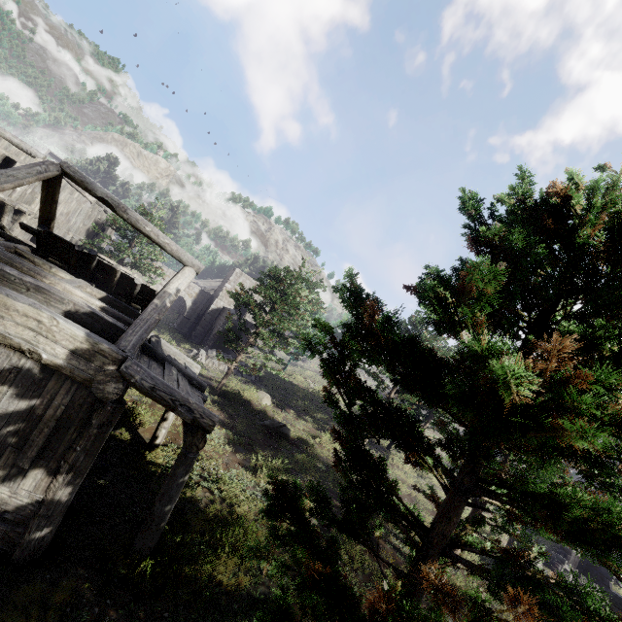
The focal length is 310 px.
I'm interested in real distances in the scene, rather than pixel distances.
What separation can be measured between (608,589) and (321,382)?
94.9ft

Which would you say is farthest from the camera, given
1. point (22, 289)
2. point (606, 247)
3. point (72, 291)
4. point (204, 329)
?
point (204, 329)

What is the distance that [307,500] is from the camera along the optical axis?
5.71 meters

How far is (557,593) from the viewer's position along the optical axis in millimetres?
4141

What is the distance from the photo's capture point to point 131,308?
1211 centimetres

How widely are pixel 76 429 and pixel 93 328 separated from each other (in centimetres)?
285

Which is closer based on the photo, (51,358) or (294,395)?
(51,358)

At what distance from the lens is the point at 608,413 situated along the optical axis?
2367 millimetres

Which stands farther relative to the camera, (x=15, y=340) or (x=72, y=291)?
(x=72, y=291)

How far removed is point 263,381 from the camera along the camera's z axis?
92.4ft

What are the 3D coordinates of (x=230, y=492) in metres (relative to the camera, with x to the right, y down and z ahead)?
(-2.71, 6.12, 10.50)

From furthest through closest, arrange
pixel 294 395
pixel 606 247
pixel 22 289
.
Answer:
pixel 294 395
pixel 22 289
pixel 606 247

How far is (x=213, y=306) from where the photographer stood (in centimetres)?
3550

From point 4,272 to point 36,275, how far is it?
2.16 m

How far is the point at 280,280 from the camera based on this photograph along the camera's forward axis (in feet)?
62.2

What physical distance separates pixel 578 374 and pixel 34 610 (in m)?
8.31

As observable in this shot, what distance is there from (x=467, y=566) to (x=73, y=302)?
949 cm

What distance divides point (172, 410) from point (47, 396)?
223 cm

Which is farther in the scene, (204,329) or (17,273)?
(204,329)

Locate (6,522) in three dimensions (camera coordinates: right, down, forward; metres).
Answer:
(-5.58, 3.87, 5.70)

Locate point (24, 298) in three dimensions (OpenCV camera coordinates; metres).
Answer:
(-5.35, -0.23, 5.81)

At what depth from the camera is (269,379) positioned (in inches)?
1163

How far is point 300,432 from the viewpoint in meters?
19.5
